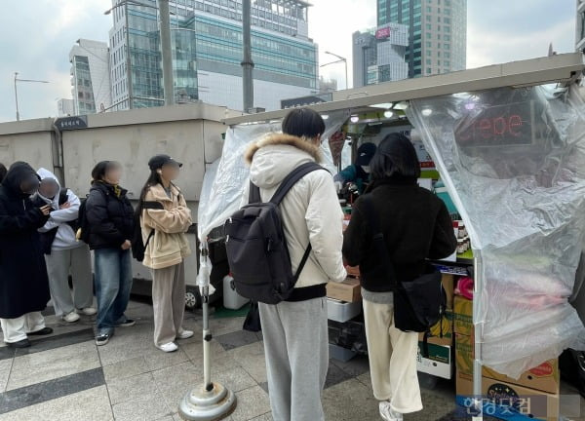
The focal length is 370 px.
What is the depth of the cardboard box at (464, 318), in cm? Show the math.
Edge pixels: (462, 297), (463, 335)
True size ≈ 27.8 cm
Size in pixels = √((463 − 462)² + (335 − 297)²) = 38 px
Distance = focal length × true size ÷ size in pixels = 370 × 27.8 ÷ 38 = 270.7 cm
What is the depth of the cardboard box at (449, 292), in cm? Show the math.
Edge pixels: (448, 274), (447, 309)
True size ≈ 26.6 cm
Size in pixels = √((448 − 447)² + (309 − 274)²) = 35 px
Distance = focal length × true size ÷ size in pixels = 370 × 26.6 ÷ 35 = 281.2 cm
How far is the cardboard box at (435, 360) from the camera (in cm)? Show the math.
Edge pixels: (434, 343), (435, 376)
True size ≈ 25.7 cm
Size in pixels = √((435 − 434)² + (376 − 343)²) = 33 px
Distance = focal length × true size ÷ size in pixels = 370 × 25.7 ÷ 33 = 288.2 cm
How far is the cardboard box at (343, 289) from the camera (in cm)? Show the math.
Edge pixels: (326, 289), (360, 289)
True size ≈ 29.4 cm
Size in pixels = 360 − 326 = 34 px
Distance = focal length × true size ÷ size in pixels = 370 × 29.4 ÷ 34 = 319.9 cm
